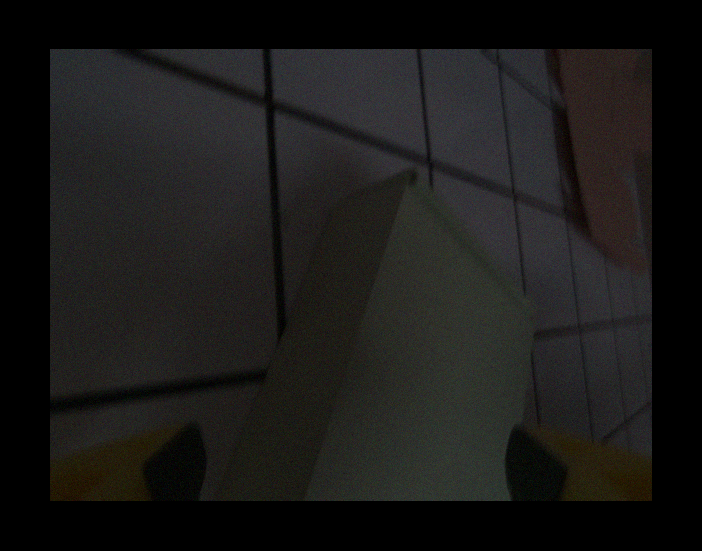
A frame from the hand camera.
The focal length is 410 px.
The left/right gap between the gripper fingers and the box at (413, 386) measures two centimetres right.
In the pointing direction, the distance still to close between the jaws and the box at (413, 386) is three centimetres.
